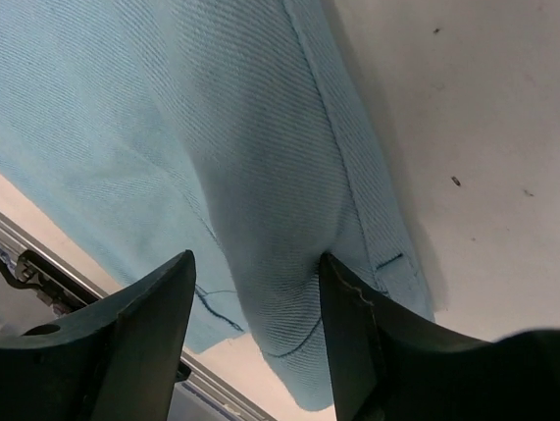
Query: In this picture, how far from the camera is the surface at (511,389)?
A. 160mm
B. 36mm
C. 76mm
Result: B.
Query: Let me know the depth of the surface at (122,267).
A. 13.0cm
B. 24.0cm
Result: B.
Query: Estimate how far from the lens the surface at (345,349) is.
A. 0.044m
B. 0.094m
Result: B.
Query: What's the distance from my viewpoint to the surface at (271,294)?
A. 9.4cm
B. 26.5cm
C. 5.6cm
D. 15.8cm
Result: D.
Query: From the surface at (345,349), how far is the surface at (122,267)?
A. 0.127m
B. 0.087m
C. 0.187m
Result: C.
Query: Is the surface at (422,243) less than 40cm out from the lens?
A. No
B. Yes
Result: B.
